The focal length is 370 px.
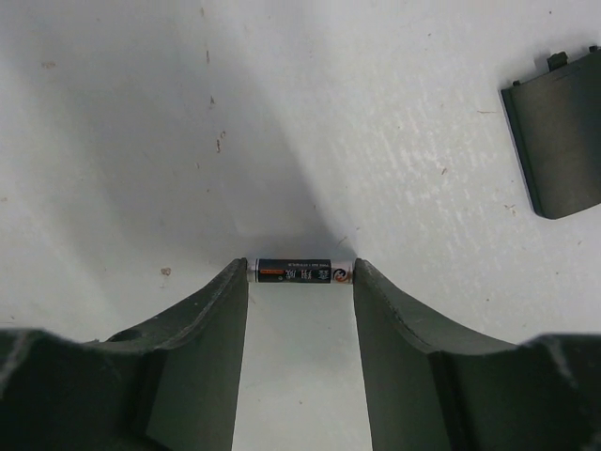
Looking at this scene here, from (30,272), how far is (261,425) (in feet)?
0.402

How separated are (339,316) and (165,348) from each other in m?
0.107

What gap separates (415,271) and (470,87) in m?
0.075

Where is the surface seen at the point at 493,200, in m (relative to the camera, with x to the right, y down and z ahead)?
(0.077, -0.011, 0.149)

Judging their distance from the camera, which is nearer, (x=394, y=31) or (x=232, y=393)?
(x=232, y=393)

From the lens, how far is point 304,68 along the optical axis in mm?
133

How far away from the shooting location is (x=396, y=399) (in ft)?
0.264

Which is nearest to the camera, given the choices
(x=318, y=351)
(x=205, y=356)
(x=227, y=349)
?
(x=205, y=356)

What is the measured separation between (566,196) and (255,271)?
0.419ft

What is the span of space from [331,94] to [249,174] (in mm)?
43

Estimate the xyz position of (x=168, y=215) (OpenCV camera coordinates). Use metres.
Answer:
(-0.054, -0.005, 0.146)

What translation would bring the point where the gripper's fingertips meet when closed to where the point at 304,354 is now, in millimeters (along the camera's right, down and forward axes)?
(1, 40, 16)

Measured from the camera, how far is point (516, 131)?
0.456 ft

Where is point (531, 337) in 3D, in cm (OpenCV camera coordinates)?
(10.5, 5.1, 16.8)

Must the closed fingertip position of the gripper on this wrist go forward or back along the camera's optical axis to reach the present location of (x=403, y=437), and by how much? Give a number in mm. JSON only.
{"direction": "back", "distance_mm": 71}

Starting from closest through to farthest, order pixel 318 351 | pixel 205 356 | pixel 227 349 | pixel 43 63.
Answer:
pixel 205 356, pixel 227 349, pixel 43 63, pixel 318 351

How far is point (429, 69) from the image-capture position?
135 millimetres

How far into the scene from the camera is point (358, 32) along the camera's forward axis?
0.131 meters

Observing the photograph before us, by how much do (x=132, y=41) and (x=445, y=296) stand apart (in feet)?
0.522

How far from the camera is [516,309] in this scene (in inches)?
6.46

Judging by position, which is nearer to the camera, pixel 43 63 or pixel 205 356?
pixel 205 356

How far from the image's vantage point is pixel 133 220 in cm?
14.6

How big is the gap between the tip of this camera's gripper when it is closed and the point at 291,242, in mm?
12

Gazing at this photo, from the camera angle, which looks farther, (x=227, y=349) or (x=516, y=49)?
(x=516, y=49)

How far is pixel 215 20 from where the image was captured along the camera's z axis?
0.128 m

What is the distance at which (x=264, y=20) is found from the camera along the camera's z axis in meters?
0.129

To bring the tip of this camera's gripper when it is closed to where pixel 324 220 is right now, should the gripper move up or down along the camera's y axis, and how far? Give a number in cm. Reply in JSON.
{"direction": "up", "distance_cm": 2.0}
